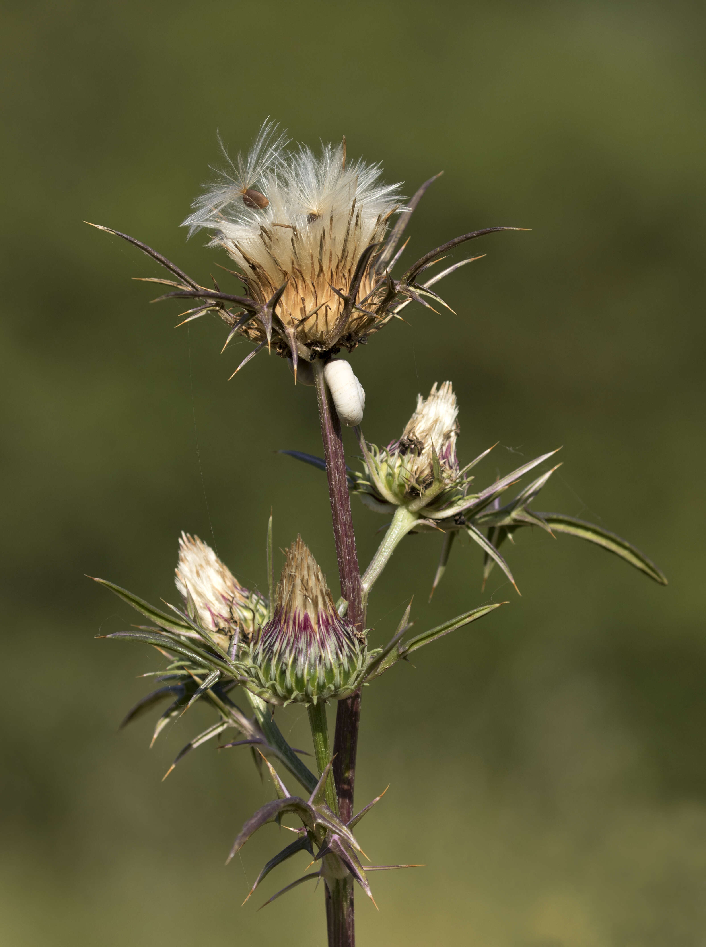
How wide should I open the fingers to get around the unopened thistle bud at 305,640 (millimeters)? My estimate is 16 mm.
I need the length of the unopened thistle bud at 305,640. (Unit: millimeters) I'd put the unopened thistle bud at 305,640 at 24 mm.
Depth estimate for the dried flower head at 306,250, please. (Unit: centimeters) About 15.7 cm.
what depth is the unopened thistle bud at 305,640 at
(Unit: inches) Looks like 6.1 in.
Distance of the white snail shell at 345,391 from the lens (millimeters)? Around 156 mm.
